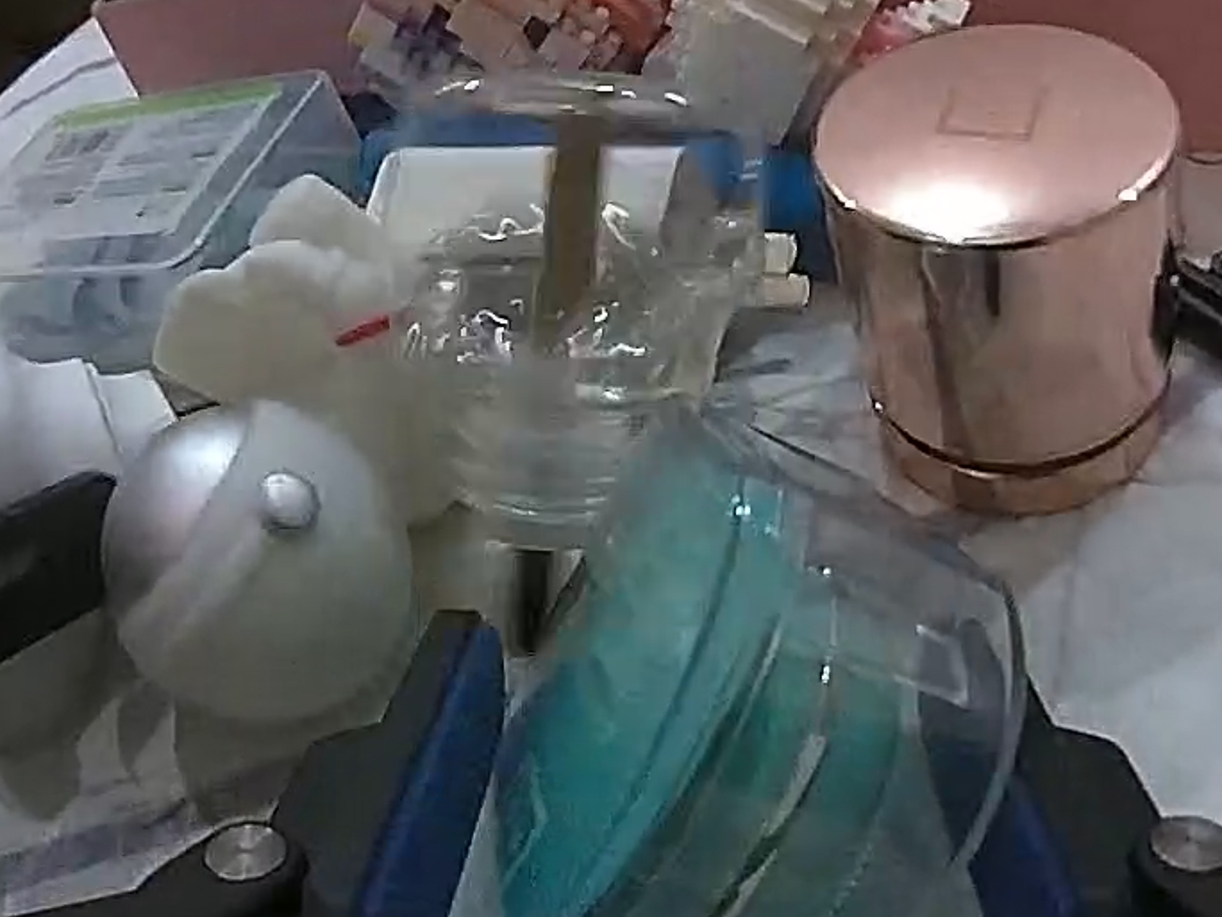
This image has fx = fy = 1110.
closer to camera: the container at pixel (753, 767) or the rose-gold cylindrical jar?
the container

Does the rose-gold cylindrical jar fit in 2 inches of space side to side? Reply YES or NO.
YES

